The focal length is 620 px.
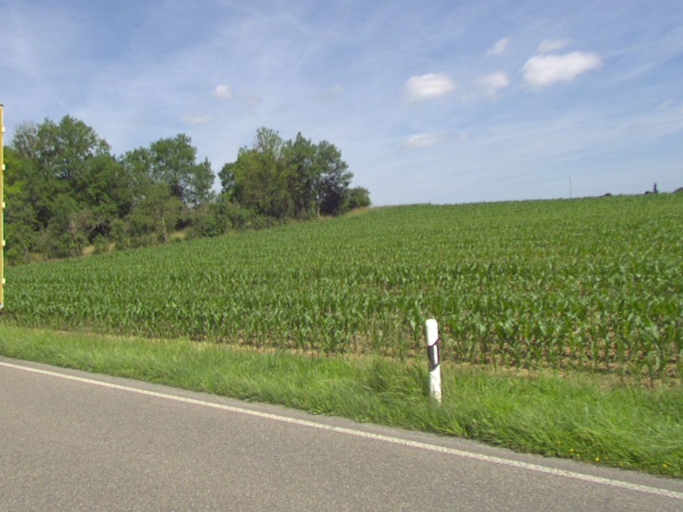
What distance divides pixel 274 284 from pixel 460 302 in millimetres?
9794

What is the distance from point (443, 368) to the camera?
1003 cm

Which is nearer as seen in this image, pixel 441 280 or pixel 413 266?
pixel 441 280

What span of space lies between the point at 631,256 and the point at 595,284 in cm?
641

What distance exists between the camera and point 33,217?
7889 millimetres

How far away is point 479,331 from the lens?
436 inches

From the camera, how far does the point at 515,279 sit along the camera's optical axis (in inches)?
700

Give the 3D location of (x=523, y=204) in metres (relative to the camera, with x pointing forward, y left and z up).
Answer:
(77.39, -20.98, 5.85)

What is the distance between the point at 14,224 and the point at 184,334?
239 inches

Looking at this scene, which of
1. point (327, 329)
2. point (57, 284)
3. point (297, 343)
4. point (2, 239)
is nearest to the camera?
point (2, 239)

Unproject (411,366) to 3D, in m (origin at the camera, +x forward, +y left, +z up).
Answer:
(10.49, -1.11, -1.76)

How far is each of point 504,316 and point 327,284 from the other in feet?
28.7

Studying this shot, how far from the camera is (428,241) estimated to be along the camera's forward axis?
122 feet

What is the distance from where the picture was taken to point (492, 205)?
80.0m

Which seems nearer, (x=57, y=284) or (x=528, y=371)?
(x=57, y=284)

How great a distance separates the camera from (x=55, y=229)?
8.23 m

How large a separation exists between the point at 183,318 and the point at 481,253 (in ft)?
46.1

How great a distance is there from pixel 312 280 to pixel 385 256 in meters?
8.41

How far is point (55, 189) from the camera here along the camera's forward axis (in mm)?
8216

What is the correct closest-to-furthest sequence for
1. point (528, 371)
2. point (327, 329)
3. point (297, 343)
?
1. point (528, 371)
2. point (327, 329)
3. point (297, 343)

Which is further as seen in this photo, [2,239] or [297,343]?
[297,343]

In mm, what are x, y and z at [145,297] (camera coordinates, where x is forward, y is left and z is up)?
(21176, 6896, -1414)

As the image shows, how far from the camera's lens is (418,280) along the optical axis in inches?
730
